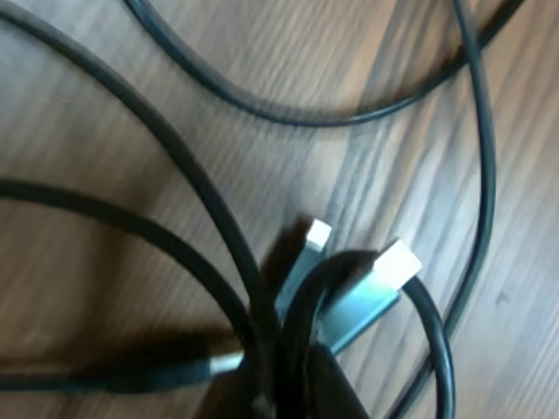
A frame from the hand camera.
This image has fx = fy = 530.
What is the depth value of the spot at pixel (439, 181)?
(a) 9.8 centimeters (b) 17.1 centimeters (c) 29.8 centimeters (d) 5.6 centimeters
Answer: (b) 17.1 centimeters
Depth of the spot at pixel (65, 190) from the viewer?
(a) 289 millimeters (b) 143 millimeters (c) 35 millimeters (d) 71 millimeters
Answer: (b) 143 millimeters
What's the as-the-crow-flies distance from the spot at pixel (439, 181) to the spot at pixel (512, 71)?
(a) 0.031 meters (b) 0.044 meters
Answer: (b) 0.044 meters
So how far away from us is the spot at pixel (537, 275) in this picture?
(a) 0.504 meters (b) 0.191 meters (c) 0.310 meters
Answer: (b) 0.191 meters
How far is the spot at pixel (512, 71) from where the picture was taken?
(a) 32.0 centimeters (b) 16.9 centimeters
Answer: (b) 16.9 centimeters
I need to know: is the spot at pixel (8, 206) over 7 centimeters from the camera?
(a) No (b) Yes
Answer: (b) Yes
